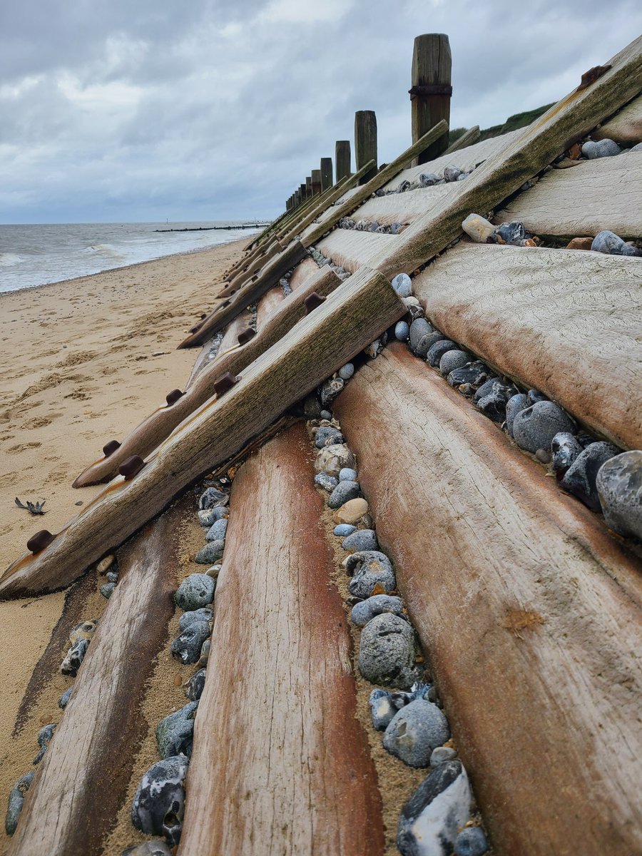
- depth from camera for the weathered wooden plank at (x=210, y=377)
I need it in feet. Return JSON.
- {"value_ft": 10}
- depth from camera for the spot at (x=606, y=653)
I need it in feet. Return JSON.
- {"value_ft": 4}
- depth from camera for the spot at (x=394, y=678)
I need it in feet. Return JSON.
- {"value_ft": 5}
- depth from camera for the spot at (x=486, y=200)
I need it in feet. Return JSON.
- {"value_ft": 9}
- depth from camera for the spot at (x=328, y=603)
I need it in feet. Return JSON.
- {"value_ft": 6}
